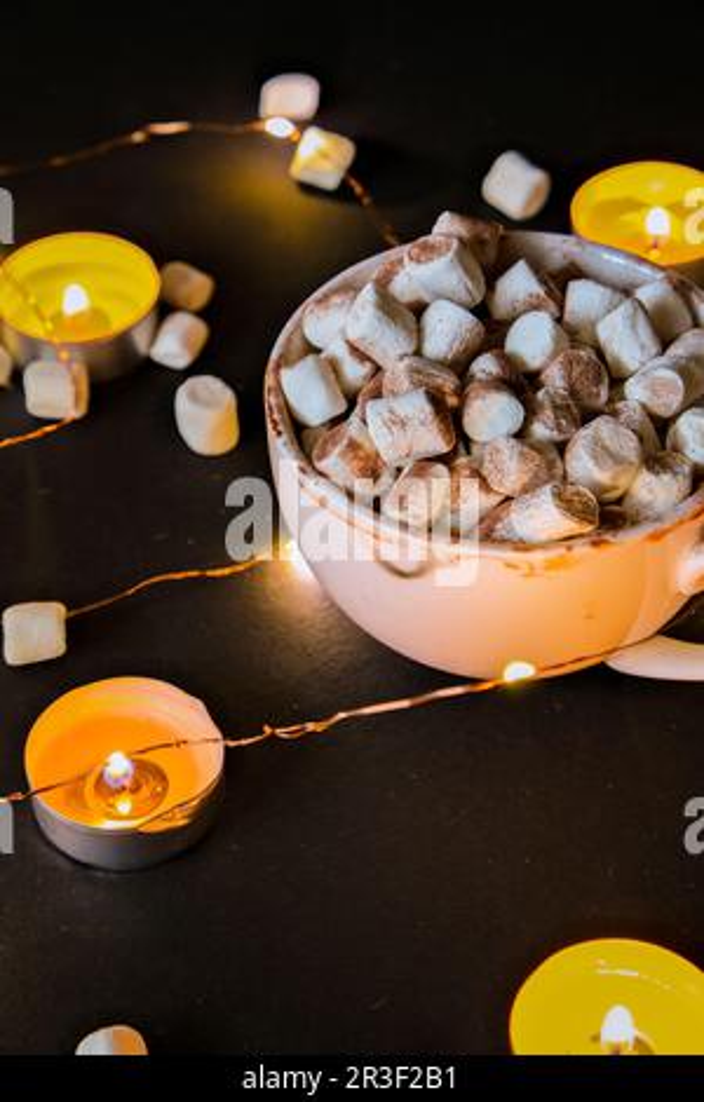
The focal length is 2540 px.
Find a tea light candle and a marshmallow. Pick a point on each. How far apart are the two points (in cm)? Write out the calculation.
Tea light candle: pixel (120, 774), depth ≈ 47.9 cm
Marshmallow: pixel (409, 427), depth ≈ 47.1 cm
Difference in the image plane ≈ 8.5 cm
Depth difference = 47.9 − 47.1 = 0.8 cm
Straight-line distance = √(difference in the image plane² + depth difference²) = √(8.5² + 0.8²) = 8.5 cm
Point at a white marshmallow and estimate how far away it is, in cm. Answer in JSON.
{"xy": [381, 327], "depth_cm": 48.6}
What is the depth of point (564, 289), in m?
0.514
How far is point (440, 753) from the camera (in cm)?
49.7
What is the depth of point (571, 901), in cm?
47.7
